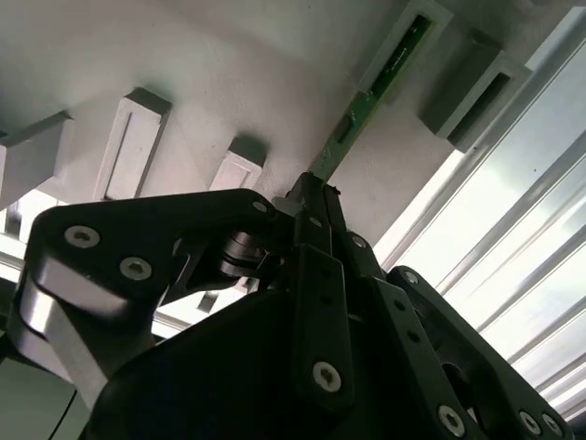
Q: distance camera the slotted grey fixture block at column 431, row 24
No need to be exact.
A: 119 mm
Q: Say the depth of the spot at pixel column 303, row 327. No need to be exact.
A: 72 mm
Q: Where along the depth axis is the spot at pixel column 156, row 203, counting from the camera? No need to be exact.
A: 94 mm
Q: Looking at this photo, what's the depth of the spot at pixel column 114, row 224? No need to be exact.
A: 80 mm
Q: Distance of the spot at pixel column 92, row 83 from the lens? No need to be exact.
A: 156 mm
